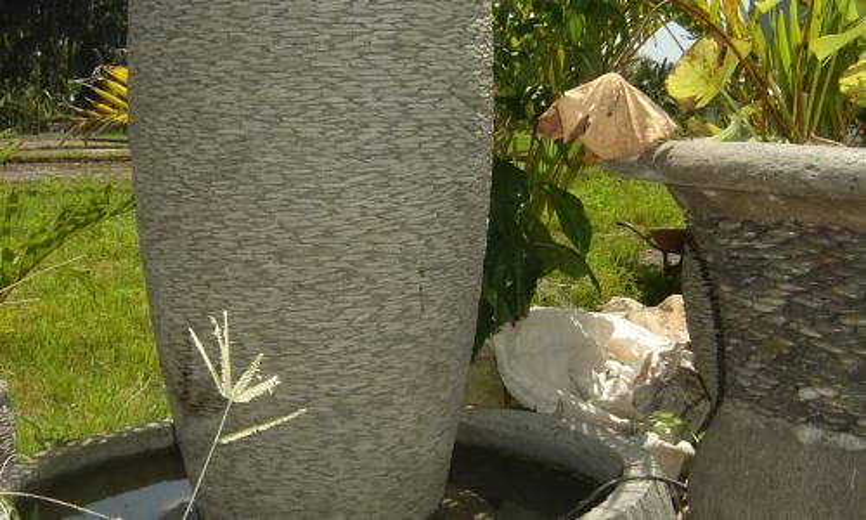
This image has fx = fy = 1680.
Which is more close to camera, the white plastic debris at [586, 364] or pixel [814, 229]?
Answer: Pixel [814, 229].
Pixel [527, 267] or pixel [768, 181], farther from camera?
Answer: Pixel [527, 267].
does the broad green leaf at [704, 71] exceed 5 metres in distance from the camera
Answer: Nope.
